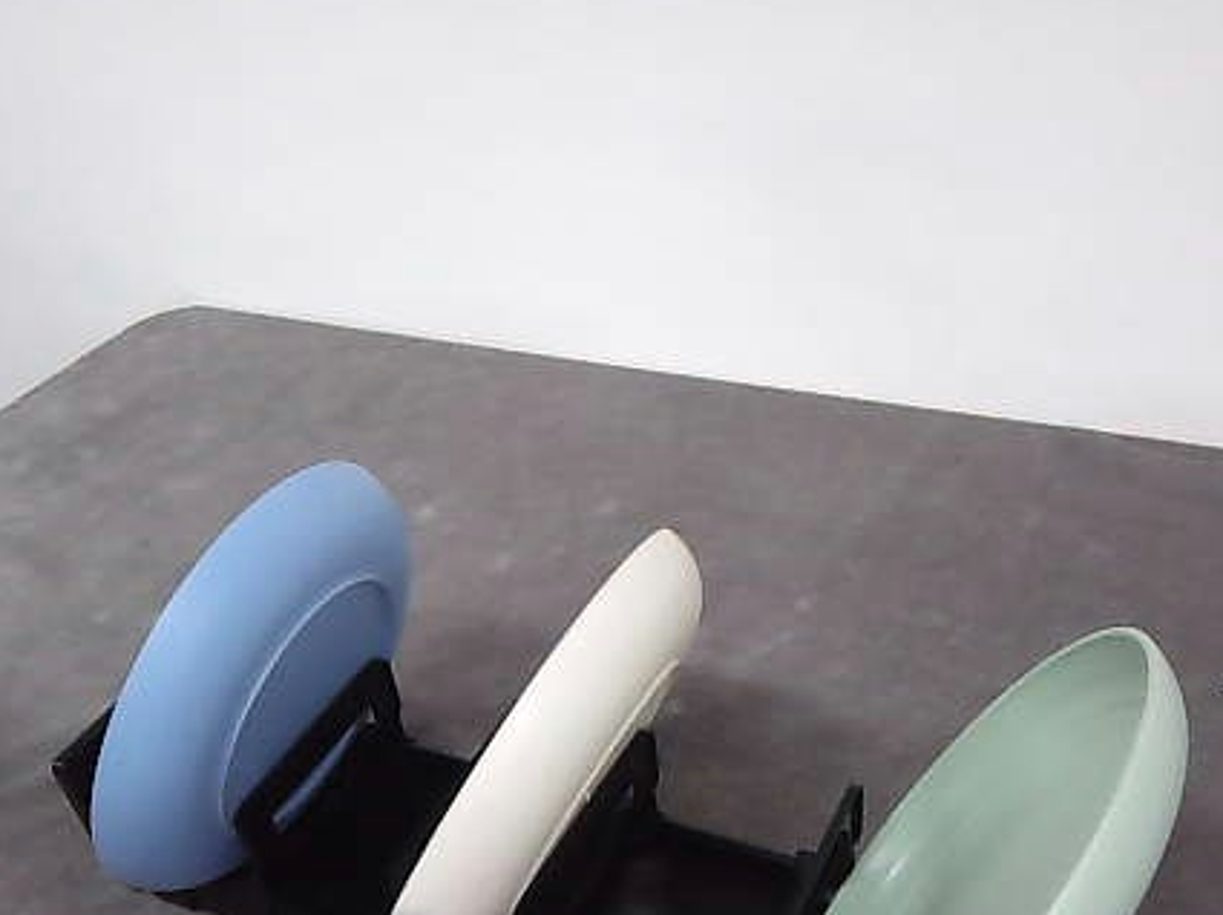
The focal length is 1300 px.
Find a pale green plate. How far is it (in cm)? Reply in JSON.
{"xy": [991, 896], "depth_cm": 45.0}
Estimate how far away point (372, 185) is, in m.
0.93
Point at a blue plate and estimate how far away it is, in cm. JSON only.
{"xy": [294, 599], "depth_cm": 49.1}
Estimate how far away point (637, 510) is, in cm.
76.8
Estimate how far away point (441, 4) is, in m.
0.80
